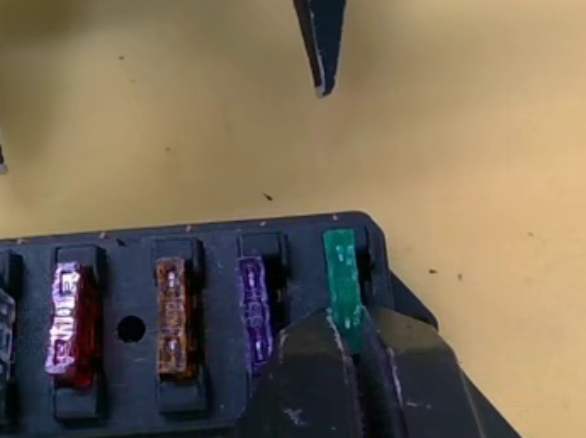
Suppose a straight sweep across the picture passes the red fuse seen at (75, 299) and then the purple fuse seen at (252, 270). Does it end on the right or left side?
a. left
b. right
b
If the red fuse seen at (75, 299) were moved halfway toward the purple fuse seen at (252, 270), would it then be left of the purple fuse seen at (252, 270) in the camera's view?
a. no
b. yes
b
